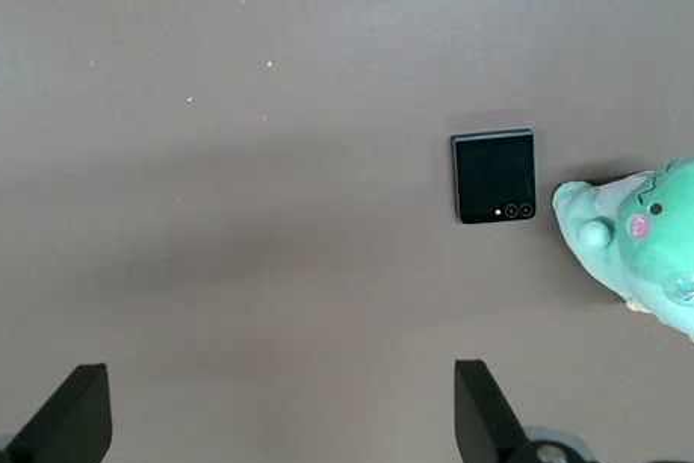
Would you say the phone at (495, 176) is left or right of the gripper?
Right!
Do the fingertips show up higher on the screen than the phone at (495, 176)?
No.
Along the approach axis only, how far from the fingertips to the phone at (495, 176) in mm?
About 376 millimetres.
